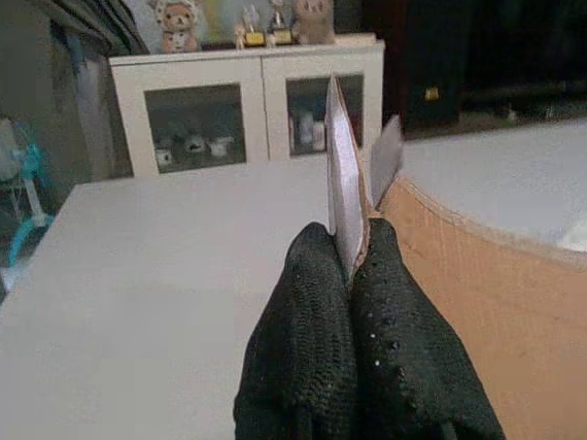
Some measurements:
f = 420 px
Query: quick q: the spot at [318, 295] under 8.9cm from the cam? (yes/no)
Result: yes
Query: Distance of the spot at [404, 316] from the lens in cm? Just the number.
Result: 6.4
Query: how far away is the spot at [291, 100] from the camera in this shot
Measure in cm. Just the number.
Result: 116.8
